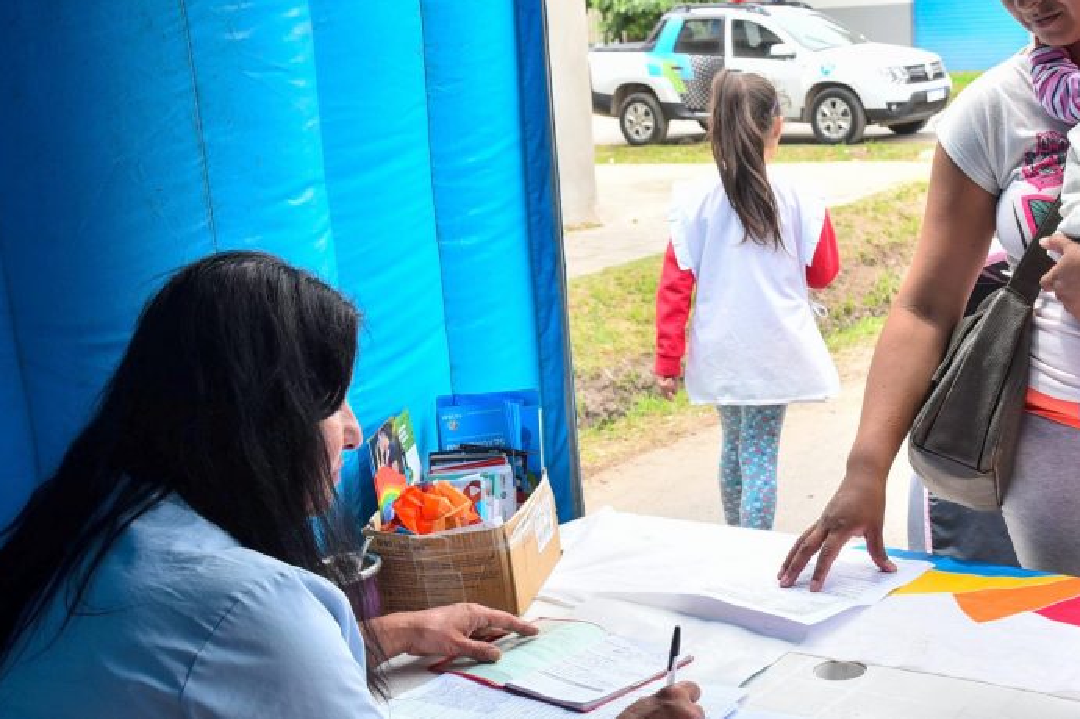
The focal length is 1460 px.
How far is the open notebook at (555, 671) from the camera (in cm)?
202.0
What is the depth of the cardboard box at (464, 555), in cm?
222.3
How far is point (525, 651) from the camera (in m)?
2.08
